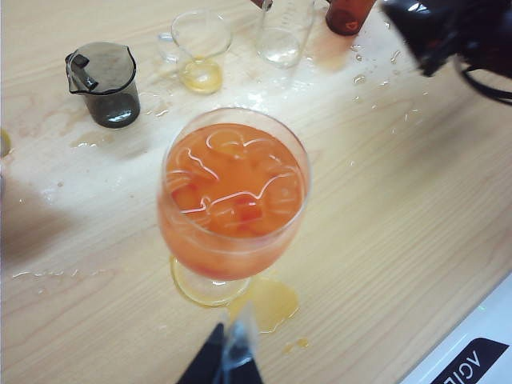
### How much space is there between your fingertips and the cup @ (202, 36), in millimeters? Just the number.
419

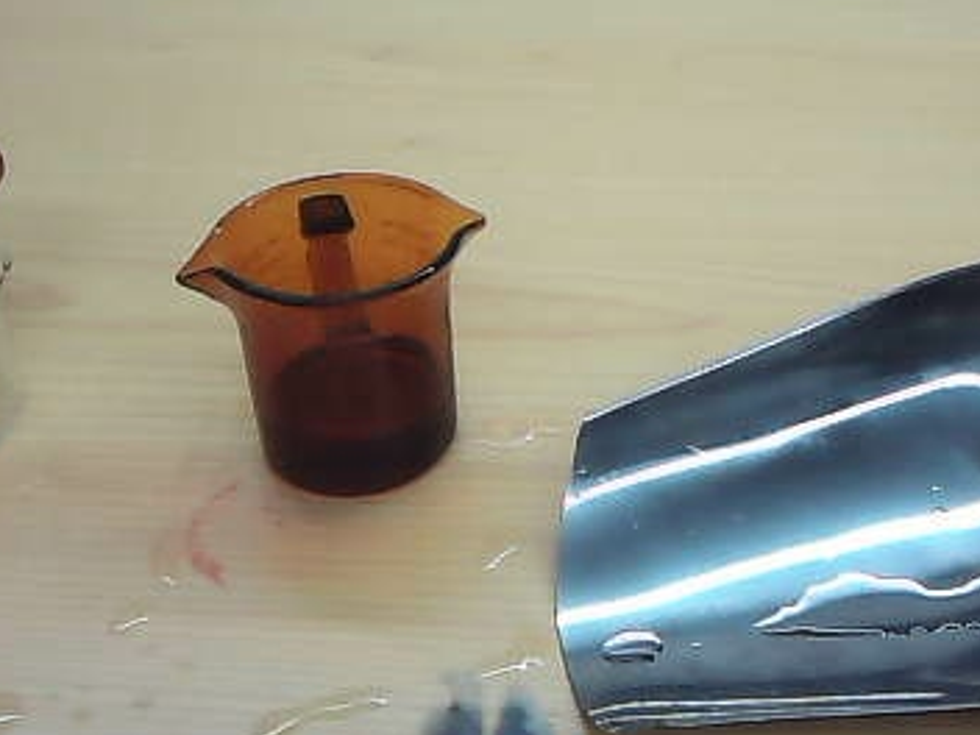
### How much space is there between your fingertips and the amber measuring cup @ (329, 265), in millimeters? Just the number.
238

